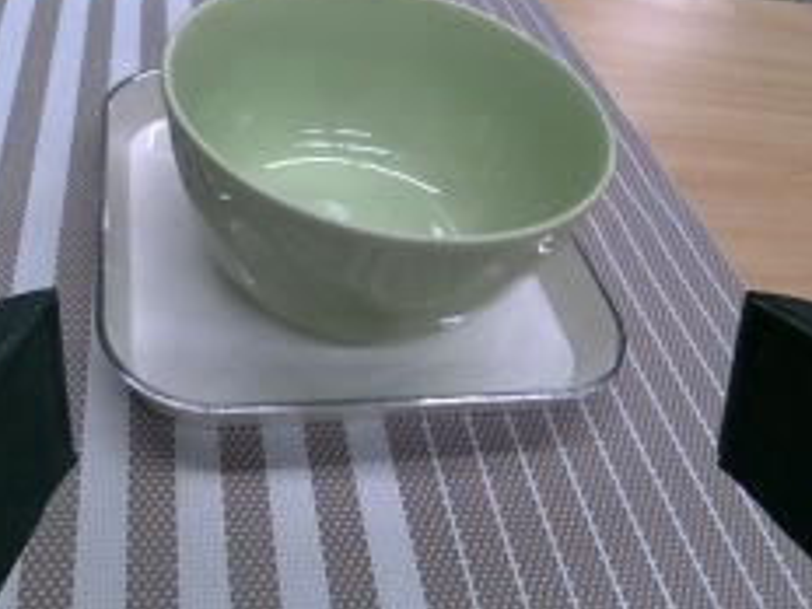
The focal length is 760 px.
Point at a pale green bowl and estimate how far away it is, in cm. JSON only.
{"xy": [393, 138], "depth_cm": 26.3}
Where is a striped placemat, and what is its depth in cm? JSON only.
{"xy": [526, 554], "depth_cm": 19.0}
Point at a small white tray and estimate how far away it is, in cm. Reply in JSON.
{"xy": [218, 362], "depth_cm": 21.1}
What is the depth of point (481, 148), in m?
0.248
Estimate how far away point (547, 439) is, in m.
0.215
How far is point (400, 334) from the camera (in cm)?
20.4
